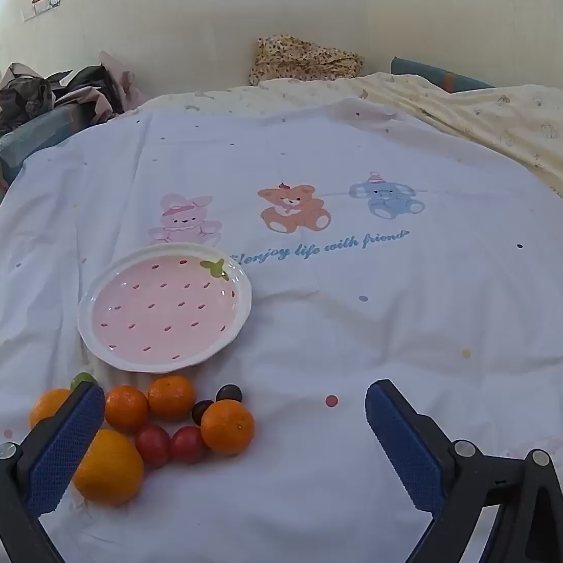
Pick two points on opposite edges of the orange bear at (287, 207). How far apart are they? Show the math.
Physical size ≈ 9.4 cm
Edge pixels: (263, 210), (323, 205)
Size in the image = √((323 - 263)² + (210 - 205)²) = 60 px
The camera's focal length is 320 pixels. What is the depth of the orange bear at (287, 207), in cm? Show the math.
Depth = focal length · physical size / size in the image = 320 · 9.4 / 60 = 50.1 cm
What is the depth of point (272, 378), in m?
0.28
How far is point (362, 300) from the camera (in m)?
0.33
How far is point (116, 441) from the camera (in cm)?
21.5
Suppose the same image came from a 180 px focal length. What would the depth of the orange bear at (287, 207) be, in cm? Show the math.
Depth = focal length · physical size / size in the image = 180 · 9.4 / 60 = 28.2 cm
